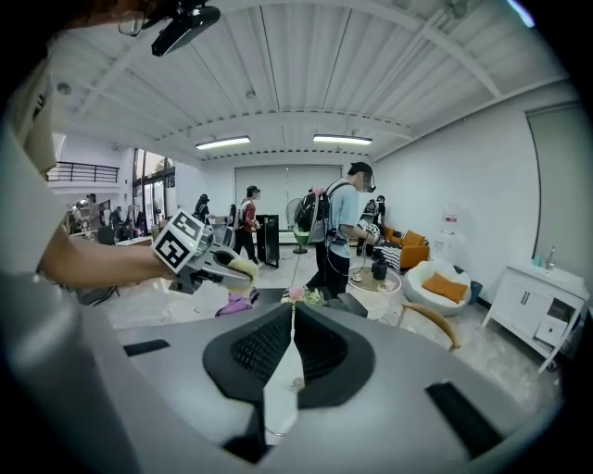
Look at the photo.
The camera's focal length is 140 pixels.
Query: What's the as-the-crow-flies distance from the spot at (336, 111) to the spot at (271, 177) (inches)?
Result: It's about 105.2 inches.
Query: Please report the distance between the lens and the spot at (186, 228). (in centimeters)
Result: I'd say 21.0 centimeters.
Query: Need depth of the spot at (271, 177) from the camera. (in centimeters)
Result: The depth is 411.3 centimeters.
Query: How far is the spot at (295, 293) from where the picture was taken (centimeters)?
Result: It's about 53.5 centimeters away.
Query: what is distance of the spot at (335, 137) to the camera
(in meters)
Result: I'd say 2.274 meters.
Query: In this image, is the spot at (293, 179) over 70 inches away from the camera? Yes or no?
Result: Yes
